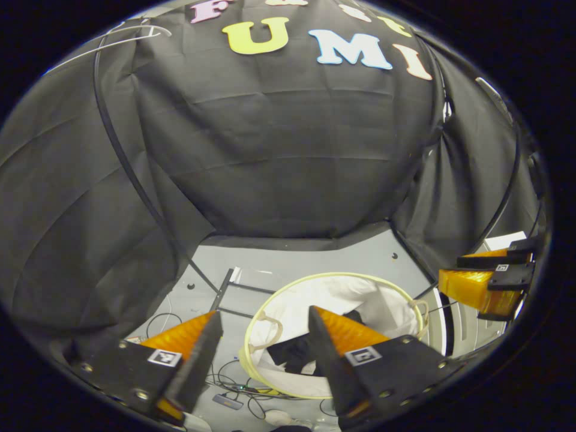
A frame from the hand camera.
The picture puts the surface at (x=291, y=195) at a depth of 87.2 cm.
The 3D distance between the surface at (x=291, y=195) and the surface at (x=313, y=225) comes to 21.6 cm.
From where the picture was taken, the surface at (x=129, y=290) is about 62.4 cm away.
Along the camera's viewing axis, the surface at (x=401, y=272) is 81.0 cm out.
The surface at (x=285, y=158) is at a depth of 76.5 cm.
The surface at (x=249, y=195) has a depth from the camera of 89.7 cm.
